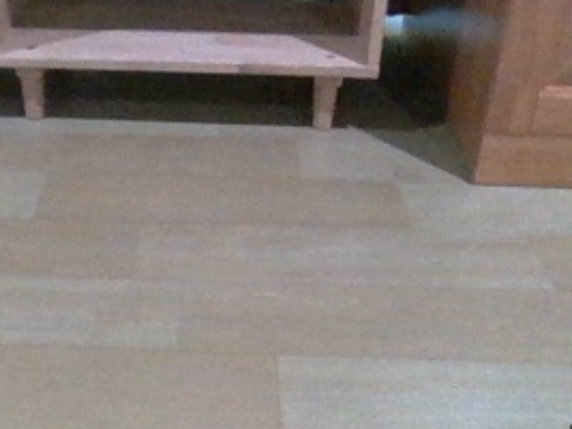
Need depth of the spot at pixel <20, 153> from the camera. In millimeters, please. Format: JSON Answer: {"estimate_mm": 1184}
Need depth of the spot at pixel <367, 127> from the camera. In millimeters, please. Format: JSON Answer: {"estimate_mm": 1337}
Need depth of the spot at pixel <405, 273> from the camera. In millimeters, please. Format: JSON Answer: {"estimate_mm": 1032}
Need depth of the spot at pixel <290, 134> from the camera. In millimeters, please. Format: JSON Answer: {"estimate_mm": 1297}
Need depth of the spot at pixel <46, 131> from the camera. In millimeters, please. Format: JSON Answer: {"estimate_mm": 1246}
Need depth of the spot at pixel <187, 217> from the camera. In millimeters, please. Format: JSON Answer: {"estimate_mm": 1083}
